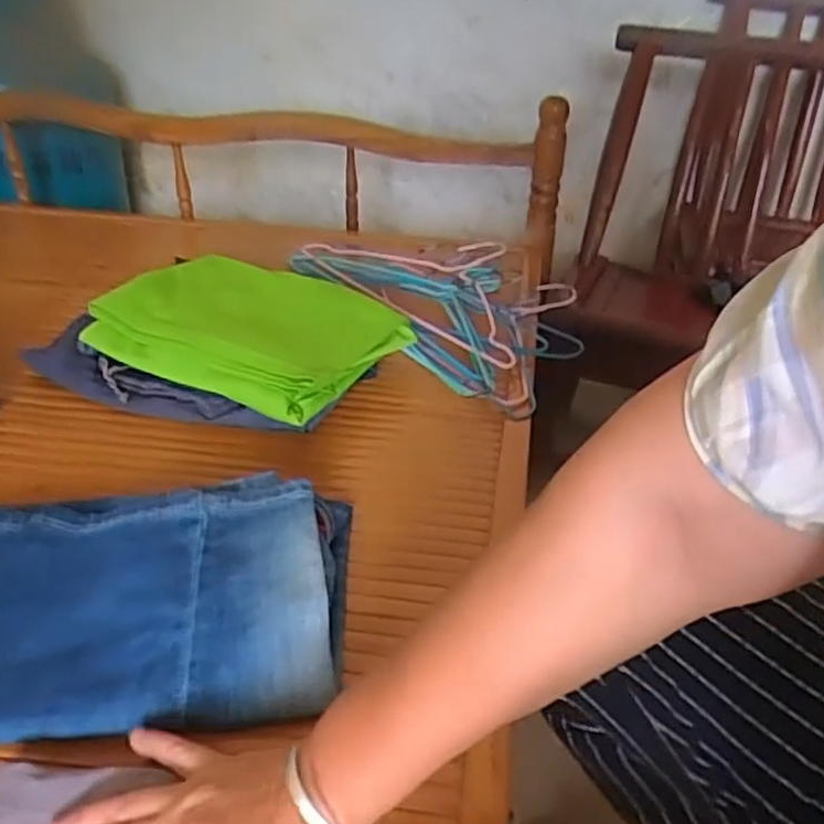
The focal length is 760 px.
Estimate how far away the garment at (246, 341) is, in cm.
76.4
